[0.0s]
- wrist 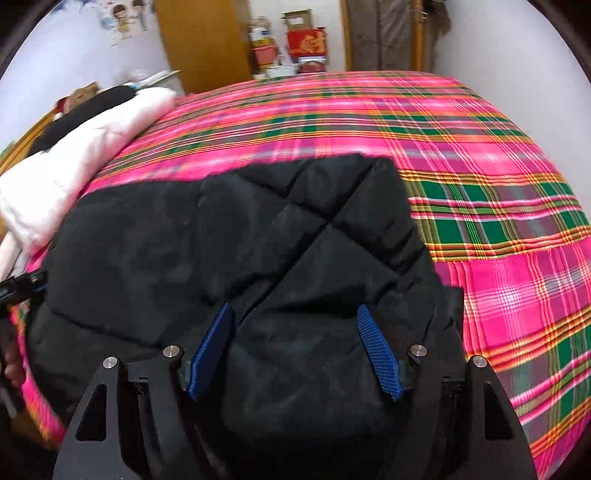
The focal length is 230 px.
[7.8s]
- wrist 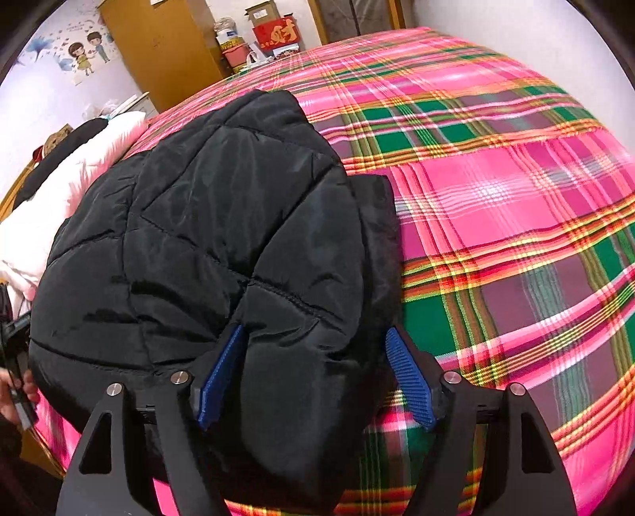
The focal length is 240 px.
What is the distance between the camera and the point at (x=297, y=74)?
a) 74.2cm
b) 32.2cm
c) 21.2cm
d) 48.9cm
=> d
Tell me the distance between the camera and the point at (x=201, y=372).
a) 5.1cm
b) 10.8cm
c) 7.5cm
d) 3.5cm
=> c
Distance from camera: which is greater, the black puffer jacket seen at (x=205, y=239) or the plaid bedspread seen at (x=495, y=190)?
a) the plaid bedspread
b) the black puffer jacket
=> a
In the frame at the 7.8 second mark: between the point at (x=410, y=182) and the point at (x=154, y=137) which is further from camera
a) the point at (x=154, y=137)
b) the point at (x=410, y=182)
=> a
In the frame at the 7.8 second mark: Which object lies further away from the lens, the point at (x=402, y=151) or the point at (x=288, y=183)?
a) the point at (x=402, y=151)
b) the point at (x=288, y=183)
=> a
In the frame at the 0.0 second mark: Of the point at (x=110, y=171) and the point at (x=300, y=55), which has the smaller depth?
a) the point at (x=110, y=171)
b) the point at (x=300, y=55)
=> a
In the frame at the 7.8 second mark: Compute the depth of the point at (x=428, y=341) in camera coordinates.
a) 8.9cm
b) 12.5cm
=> b
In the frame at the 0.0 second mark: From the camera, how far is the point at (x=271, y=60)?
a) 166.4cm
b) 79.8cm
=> a
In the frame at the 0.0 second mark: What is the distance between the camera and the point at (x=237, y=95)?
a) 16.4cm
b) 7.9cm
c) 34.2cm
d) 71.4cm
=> d
